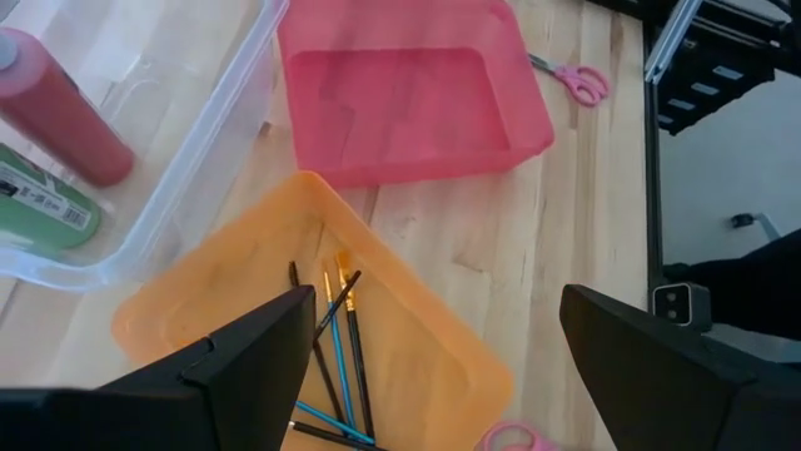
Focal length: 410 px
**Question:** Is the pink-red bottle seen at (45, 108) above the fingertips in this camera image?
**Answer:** yes

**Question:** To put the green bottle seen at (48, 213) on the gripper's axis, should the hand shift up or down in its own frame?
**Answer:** down

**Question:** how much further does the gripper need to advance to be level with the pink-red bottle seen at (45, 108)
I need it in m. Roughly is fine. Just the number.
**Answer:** 0.17

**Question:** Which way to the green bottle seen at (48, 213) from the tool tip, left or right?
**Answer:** left

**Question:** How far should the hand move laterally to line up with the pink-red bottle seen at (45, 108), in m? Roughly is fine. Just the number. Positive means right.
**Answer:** -0.24

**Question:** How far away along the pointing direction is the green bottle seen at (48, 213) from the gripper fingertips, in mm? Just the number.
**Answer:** 170

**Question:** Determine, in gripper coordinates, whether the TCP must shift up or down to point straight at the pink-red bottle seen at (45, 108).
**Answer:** up

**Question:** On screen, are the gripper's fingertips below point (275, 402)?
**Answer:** no

